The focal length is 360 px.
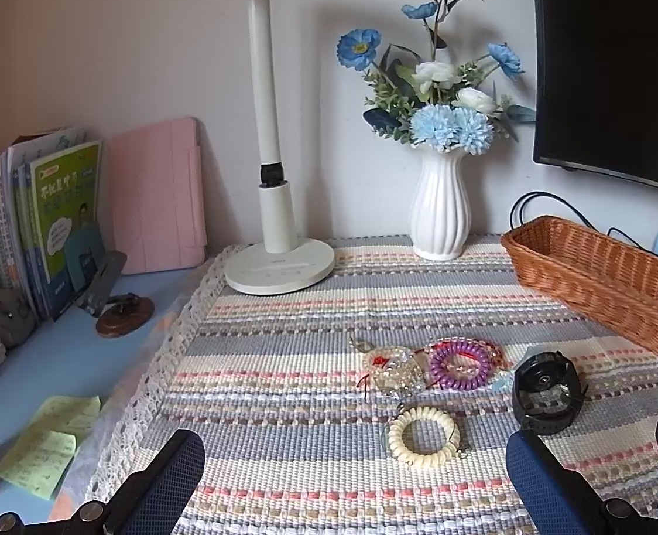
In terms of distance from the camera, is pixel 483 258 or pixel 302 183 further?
pixel 302 183

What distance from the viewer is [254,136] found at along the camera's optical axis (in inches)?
21.47

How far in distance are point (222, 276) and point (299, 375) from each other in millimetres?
251

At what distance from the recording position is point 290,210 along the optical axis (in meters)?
0.522

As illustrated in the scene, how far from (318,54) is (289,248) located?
1.003 ft

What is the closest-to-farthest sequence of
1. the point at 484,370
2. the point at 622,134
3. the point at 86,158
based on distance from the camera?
the point at 484,370 < the point at 622,134 < the point at 86,158

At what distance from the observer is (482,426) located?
0.804 feet

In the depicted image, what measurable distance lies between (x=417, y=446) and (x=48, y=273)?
588mm

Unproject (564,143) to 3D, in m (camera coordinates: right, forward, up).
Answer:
(0.326, 0.416, 0.193)

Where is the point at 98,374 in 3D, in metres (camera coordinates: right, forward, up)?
(-0.270, 0.345, -0.111)

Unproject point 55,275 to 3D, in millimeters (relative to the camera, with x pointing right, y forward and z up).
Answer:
(-462, 483, 9)

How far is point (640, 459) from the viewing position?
17.8 centimetres

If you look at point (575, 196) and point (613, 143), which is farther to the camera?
point (575, 196)

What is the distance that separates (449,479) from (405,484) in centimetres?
3.2

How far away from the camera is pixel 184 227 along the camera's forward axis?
1.832 ft

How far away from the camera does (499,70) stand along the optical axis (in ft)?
1.533

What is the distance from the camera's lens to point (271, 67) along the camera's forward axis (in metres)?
0.428

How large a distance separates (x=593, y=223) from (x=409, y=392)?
556mm

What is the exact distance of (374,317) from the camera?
0.393m

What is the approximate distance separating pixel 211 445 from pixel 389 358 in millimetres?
177

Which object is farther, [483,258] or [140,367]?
[483,258]

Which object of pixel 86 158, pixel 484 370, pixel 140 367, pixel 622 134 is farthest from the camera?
pixel 86 158

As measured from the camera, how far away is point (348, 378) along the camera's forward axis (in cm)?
31.0
